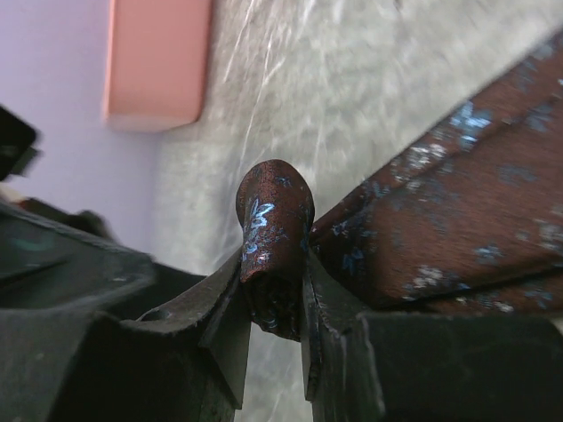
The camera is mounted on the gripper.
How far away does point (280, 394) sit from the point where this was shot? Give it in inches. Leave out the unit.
7.1
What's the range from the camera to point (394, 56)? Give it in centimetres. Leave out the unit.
12.0
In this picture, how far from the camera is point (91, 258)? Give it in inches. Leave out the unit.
5.8
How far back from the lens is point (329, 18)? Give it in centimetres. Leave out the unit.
15.7
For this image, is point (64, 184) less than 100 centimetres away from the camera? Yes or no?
Yes.
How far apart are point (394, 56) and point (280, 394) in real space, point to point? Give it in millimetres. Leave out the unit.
166
